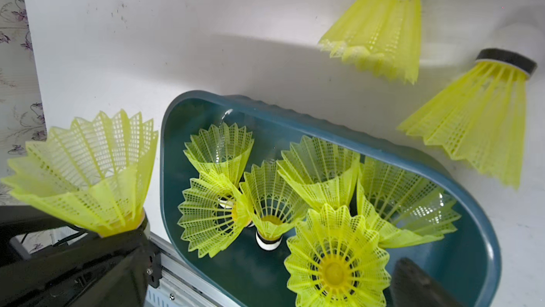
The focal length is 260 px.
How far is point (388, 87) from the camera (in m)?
0.190
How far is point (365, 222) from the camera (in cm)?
16.8
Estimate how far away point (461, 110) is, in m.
0.136
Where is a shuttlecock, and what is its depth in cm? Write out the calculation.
Pixel: (471, 120)
Opposite edges: (456, 159), (524, 24)
Apparent size = √((524 − 456)² + (159 − 24)²) = 151 px
Actual size ≈ 7.9 cm
Depth = focal length × actual size ÷ apparent size = 260 × 7.9 ÷ 151 = 13.6 cm
